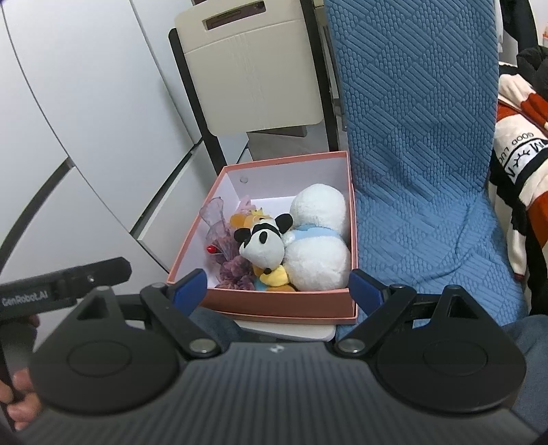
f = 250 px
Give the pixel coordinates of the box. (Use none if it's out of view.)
[281, 304]
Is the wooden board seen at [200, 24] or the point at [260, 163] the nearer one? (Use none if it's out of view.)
none
